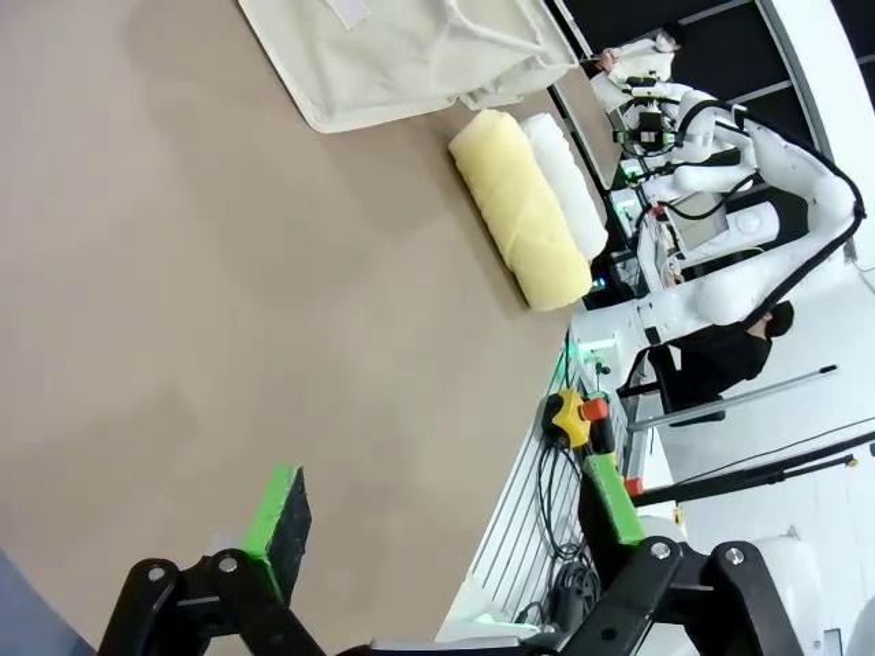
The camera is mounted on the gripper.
The yellow towel — how long is it?
A) 2.6cm B) 21.9cm C) 10.8cm D) 5.3cm
-> B)
What's the distance to the yellow towel from the camera position?
A) 23.0cm B) 104.3cm C) 222.0cm D) 49.0cm
-> D)
